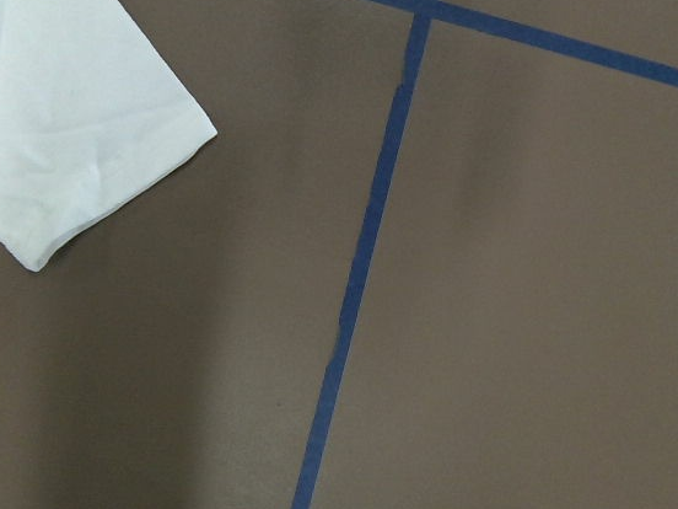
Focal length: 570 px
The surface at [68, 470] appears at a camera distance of 309 mm.
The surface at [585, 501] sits 335 mm from the camera.
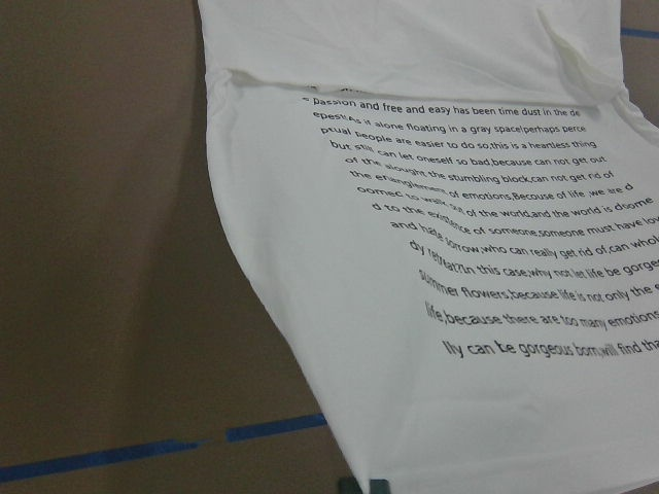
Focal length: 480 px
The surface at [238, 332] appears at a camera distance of 371 mm.
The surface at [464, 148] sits 432 mm from the camera.
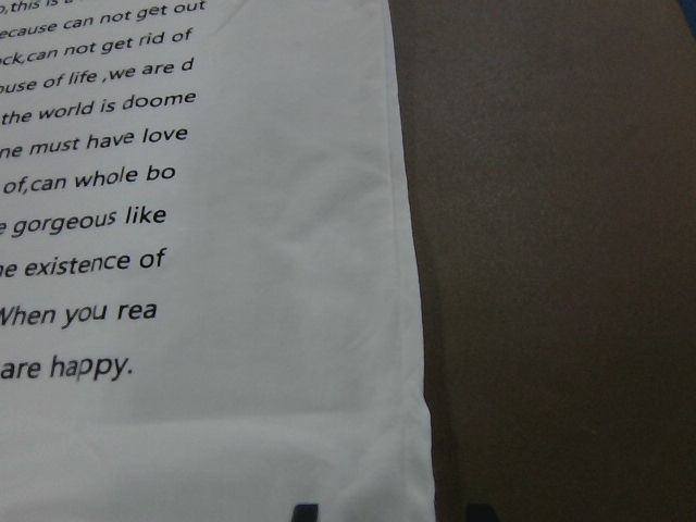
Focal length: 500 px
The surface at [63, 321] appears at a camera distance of 207 mm.
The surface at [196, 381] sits 189 mm from the camera.
